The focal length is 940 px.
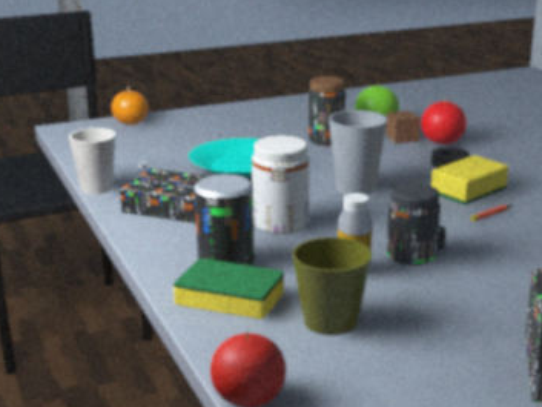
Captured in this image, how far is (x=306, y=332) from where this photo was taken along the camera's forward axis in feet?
3.464

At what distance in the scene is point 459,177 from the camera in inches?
55.19

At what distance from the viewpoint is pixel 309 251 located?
107.8 centimetres

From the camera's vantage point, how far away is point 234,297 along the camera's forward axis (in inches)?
42.70

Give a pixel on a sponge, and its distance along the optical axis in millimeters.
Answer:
(470, 180), 1392 millimeters

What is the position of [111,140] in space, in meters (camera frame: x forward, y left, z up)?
(1.434, 0.241, 0.095)

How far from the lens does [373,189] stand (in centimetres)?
145.2

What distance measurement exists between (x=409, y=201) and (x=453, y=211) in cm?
22.5

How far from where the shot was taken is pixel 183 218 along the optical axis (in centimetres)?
135.2

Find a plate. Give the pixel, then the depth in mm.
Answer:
(226, 157), 1599 mm

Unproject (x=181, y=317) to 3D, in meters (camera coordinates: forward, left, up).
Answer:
(1.093, 0.104, -0.133)

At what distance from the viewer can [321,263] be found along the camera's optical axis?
108.9 centimetres

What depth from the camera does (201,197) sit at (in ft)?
3.822

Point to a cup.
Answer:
(356, 149)
